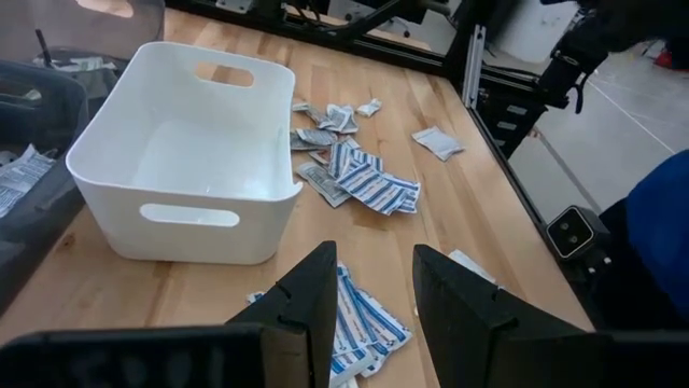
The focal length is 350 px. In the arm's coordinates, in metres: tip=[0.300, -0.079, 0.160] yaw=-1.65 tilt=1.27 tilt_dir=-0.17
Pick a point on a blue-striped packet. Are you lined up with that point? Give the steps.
Blue-striped packet: pixel (362, 181)
Where the gripper would land, going straight down: below the image
Offset right in the image: about 0.042 m
Offset up in the image: about 0.223 m
Image right, in the arm's axes = (cos(yaw), sin(yaw)) = (cos(-1.65), sin(-1.65)) = (-0.079, -0.997)
Image up, in the arm's axes = (-sin(yaw), cos(yaw)) = (0.997, -0.079)
Move = offset right * image right + offset up * image up = 0.042 * (-0.079, -0.997) + 0.223 * (0.997, -0.079) = (0.219, -0.059) m
New position = tip + move = (0.300, -0.079) + (0.219, -0.059) = (0.519, -0.138) m
Length of the move = sqrt(0.219^2 + (-0.059)^2) = 0.227 m
Lined up (within 0.02 m)? 0.227 >= 0.02, so no
